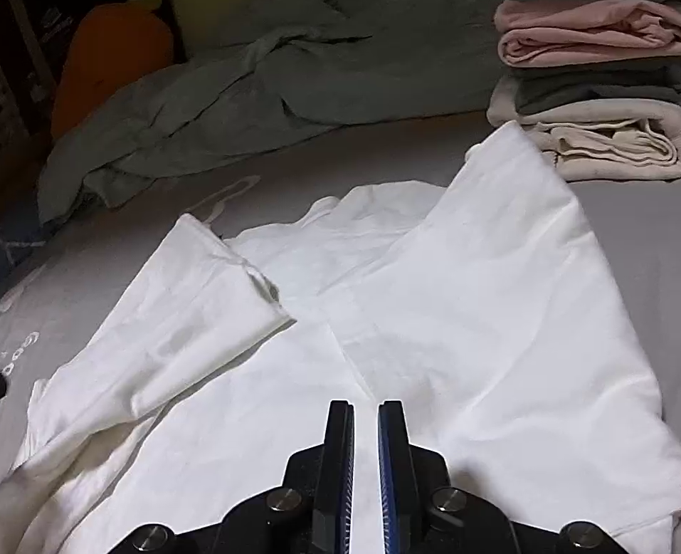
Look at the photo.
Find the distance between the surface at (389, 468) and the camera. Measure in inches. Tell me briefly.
Roughly 3.6 inches from the viewpoint.
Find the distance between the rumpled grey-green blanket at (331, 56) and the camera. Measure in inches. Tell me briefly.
Roughly 23.5 inches from the viewpoint.
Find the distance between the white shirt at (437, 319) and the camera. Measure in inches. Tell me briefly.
Roughly 8.2 inches from the viewpoint.
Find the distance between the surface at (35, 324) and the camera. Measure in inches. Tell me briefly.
Roughly 17.7 inches from the viewpoint.
